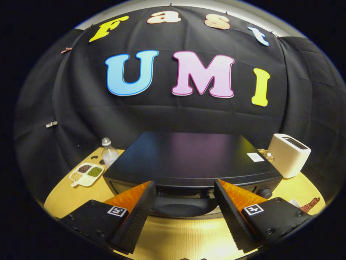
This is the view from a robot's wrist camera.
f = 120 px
Where along the depth axis is the spot at (258, 106), counting from the camera? Answer: 63.6 cm.
How far away from the viewer does the spot at (257, 114) sit? Answer: 65.4 cm.
Depth check: is the spot at (199, 172) in front of the spot at (213, 77) from the camera's point of view? True or false? Answer: True.
dist the spot at (103, 200) to the spot at (242, 55)? Answer: 109.0 cm.
Is the spot at (130, 132) nearer to the point the photo was taken from than the spot at (103, 200)? True or false? Answer: False.
What's the length of the vector from the spot at (130, 132) to the spot at (213, 77)? Answer: 60.6 cm.
Let me know the depth of the spot at (242, 55). Answer: 52.0 cm.
